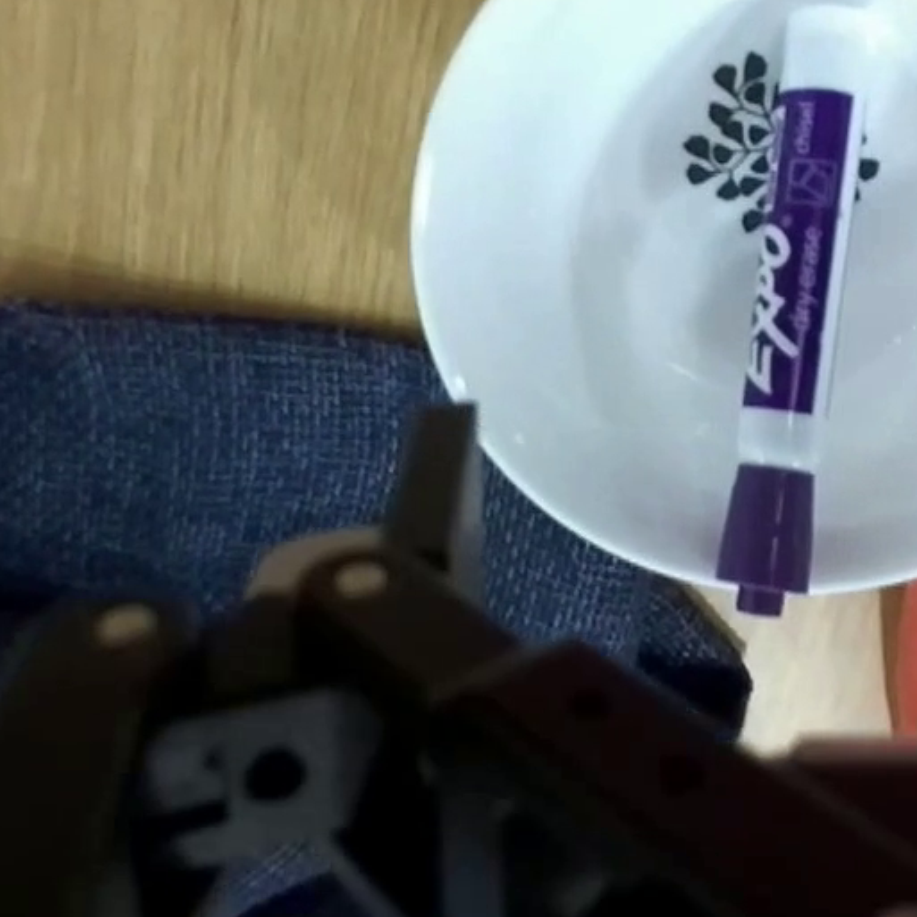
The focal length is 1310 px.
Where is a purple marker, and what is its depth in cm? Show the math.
Pixel: (830, 33)
Edges: (756, 614), (839, 8)
Size in pixels = √((839 - 756)² + (614 - 8)²) = 612 px
True size ≈ 11.6 cm
Depth = focal length · true size / size in pixels = 1310 · 11.6 / 612 = 24.8 cm
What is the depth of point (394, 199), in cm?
29.5
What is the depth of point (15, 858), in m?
0.084
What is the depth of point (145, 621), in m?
0.108
